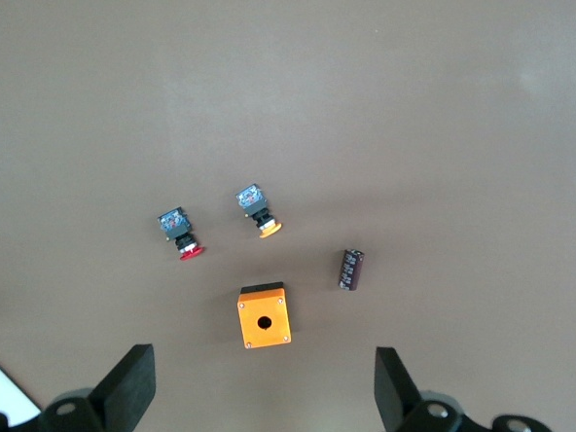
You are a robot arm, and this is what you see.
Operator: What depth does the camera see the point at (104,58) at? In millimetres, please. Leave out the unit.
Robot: 553
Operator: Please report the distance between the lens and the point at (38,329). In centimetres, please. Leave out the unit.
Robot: 62.8
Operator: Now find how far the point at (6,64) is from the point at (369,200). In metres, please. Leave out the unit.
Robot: 0.577
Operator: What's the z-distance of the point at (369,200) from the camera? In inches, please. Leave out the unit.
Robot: 23.8
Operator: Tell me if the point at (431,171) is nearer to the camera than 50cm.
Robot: no
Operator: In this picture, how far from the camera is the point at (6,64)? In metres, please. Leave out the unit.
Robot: 0.550
